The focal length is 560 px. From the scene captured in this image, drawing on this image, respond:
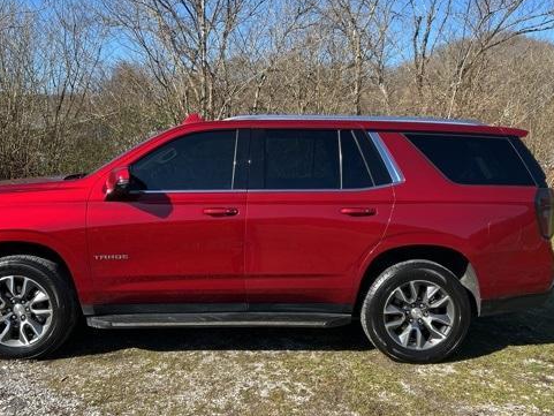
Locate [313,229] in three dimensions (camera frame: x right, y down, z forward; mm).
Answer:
(262, 156, 4002)

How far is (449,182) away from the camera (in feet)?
13.7

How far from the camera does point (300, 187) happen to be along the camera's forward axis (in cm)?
407

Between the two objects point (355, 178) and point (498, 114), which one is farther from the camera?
point (498, 114)

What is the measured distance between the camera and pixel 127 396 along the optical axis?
3.56 metres

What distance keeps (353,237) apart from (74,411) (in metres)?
2.17

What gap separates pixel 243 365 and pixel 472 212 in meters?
2.01

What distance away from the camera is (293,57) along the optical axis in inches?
501

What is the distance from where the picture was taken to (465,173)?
425cm

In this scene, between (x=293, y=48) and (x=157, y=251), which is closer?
(x=157, y=251)

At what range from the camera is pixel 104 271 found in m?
3.93

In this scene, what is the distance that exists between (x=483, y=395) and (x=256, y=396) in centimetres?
149

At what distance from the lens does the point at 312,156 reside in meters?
4.17

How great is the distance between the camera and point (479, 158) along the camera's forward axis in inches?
170

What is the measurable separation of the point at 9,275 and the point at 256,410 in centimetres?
200

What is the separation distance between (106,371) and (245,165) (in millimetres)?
1775

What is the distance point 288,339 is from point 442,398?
53.5 inches

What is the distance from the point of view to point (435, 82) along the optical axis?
13773mm

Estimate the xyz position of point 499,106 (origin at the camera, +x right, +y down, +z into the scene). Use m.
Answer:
(5.12, -2.35, 13.07)

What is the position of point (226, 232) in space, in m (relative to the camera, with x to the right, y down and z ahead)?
(-0.36, 0.17, 3.96)
